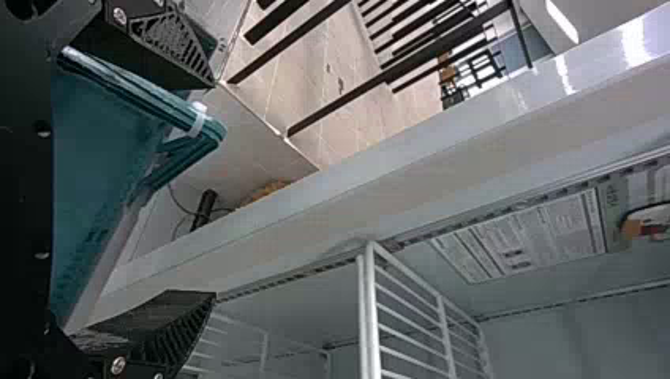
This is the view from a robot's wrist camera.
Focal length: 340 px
Need to know the nearer one: the surface at (326, 231) or the surface at (150, 38).
A. the surface at (150, 38)
B. the surface at (326, 231)
Answer: A. the surface at (150, 38)
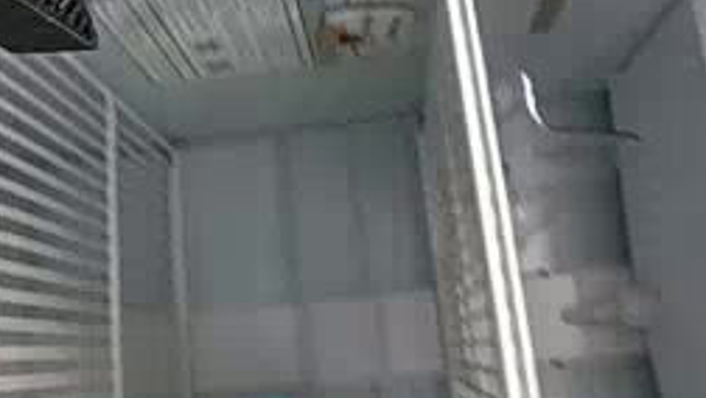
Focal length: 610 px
Need to know the nearer one: the surface at (483, 200) or the surface at (71, 220).
A. the surface at (71, 220)
B. the surface at (483, 200)
Answer: B. the surface at (483, 200)
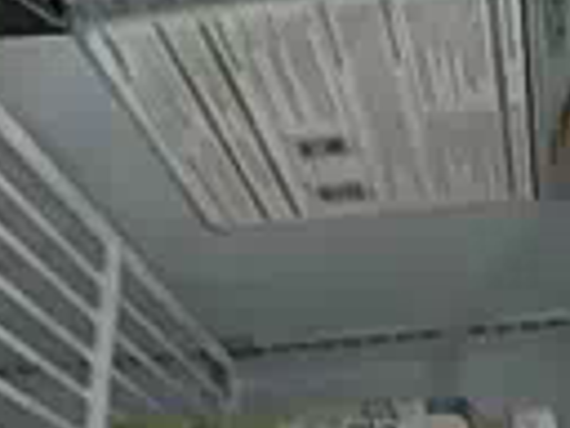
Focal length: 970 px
Need to know the nearer one: the surface at (456, 349) or the surface at (149, 28).
A. the surface at (456, 349)
B. the surface at (149, 28)
Answer: B. the surface at (149, 28)
